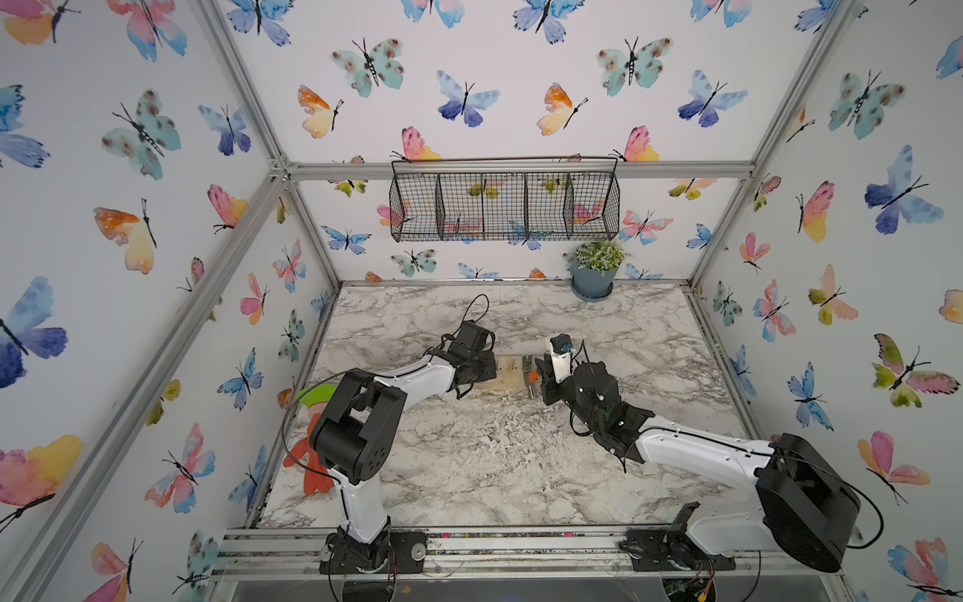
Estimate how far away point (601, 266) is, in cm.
108.6
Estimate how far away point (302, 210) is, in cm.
102.6
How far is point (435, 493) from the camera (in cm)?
82.8
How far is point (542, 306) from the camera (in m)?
1.177
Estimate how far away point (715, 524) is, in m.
0.584
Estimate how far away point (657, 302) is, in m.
1.187
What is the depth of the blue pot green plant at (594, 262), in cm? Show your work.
Opposite edges: (572, 253), (616, 272)
True span: about 14.0 cm
Apparent span = sqrt((616 - 572)^2 + (272 - 253)^2) = 48 px
Focal length: about 380 px
Distance from the camera = focal length * true span / apparent span = 380 * 14.0 / 48 = 110.8 cm
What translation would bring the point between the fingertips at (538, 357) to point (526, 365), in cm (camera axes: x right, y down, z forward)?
-1.5, 3.3, 12.7
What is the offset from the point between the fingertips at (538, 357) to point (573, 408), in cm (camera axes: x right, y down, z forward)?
5.1, 7.9, -13.0
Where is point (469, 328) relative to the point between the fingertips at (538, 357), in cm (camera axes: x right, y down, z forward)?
-14.8, -6.5, -5.2
